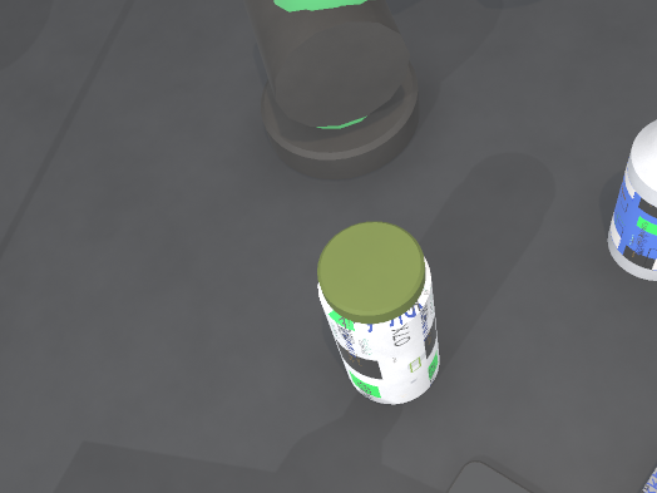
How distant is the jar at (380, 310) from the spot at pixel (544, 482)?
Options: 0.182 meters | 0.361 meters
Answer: 0.182 meters
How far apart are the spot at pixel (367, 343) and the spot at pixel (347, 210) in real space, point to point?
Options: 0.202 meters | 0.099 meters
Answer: 0.202 meters
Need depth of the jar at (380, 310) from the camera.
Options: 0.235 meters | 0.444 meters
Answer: 0.444 meters
